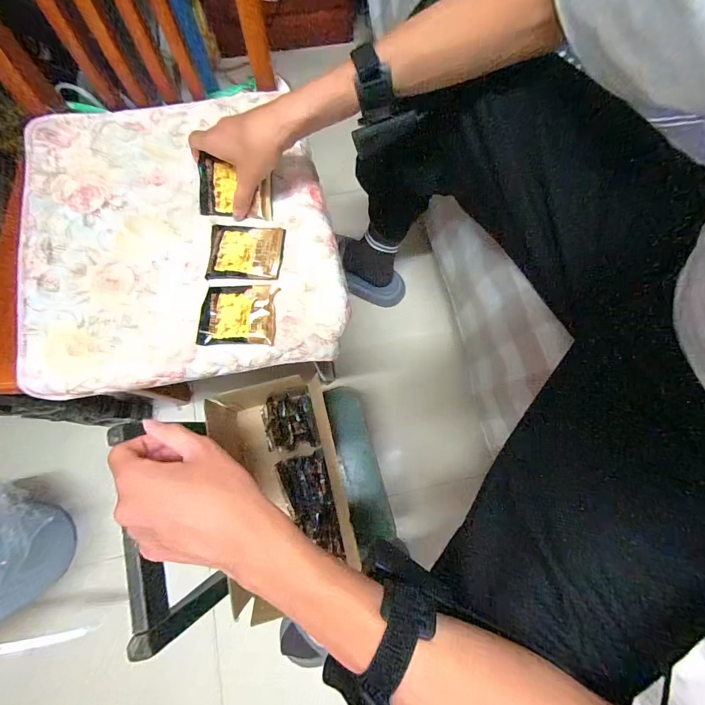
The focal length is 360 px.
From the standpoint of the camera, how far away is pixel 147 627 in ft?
1.16

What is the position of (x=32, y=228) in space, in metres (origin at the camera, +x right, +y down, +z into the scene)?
(-0.422, -0.164, 0.474)

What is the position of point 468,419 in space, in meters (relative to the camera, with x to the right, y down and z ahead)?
(0.280, 0.162, 0.868)

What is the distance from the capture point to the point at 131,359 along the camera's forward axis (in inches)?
16.52

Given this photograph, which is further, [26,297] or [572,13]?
[26,297]

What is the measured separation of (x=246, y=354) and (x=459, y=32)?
381mm

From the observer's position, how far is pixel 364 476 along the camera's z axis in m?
0.60

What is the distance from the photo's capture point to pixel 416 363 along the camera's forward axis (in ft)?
3.00

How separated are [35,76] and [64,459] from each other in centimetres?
73.0

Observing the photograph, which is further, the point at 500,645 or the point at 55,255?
the point at 55,255

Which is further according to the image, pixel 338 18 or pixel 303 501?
pixel 338 18

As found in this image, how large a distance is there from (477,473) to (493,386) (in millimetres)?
259

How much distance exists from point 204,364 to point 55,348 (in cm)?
17.8

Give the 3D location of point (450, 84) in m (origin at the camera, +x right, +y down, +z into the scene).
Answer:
(0.100, -0.274, 0.368)

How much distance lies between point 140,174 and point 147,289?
0.18 m

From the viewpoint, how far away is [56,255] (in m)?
0.46

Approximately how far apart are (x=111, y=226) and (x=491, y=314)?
593mm

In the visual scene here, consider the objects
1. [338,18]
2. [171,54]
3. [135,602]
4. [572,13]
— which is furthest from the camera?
[338,18]

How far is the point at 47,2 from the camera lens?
420 mm

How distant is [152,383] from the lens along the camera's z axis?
0.43 m

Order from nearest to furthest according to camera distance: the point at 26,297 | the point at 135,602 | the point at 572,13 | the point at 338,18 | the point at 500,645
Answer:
1. the point at 500,645
2. the point at 572,13
3. the point at 135,602
4. the point at 26,297
5. the point at 338,18

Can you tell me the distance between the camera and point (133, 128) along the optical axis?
0.52m

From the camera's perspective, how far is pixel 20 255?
0.47m
